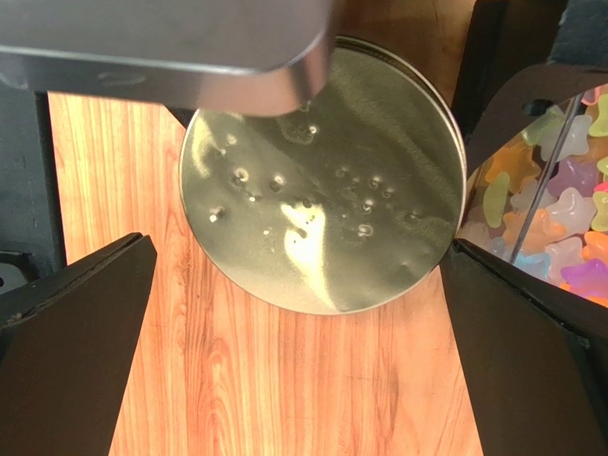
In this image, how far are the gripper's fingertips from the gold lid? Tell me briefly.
My estimate: 23 millimeters.
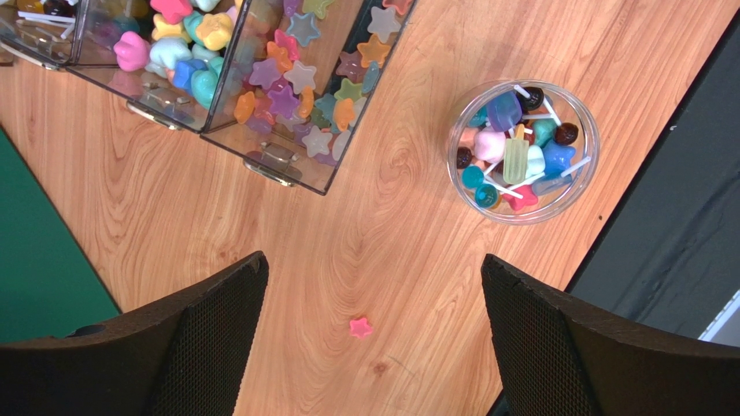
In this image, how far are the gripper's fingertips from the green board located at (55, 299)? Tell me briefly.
My estimate: 342 millimeters.
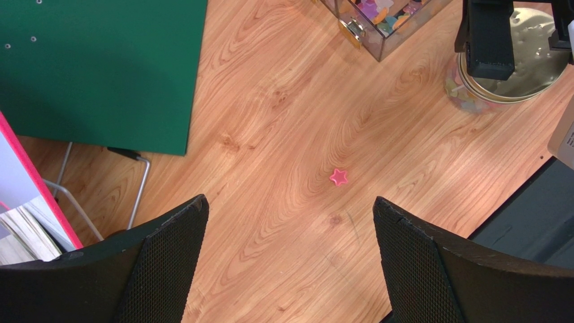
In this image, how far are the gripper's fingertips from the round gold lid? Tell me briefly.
My estimate: 266 millimeters.
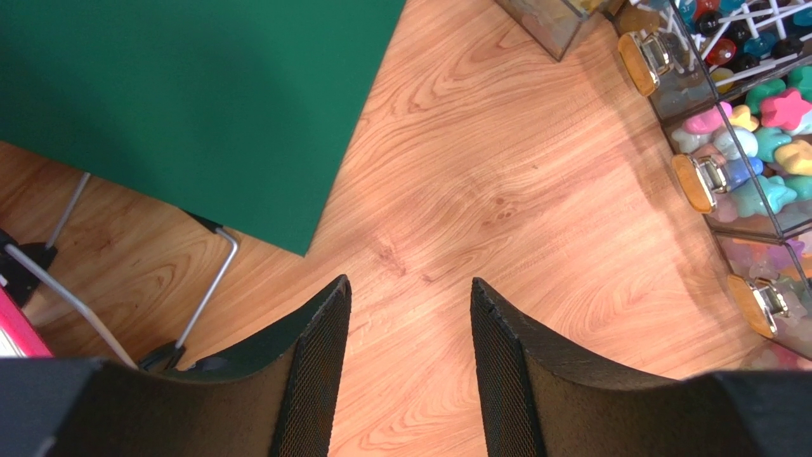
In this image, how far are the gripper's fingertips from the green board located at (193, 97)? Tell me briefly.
My estimate: 244 millimeters.
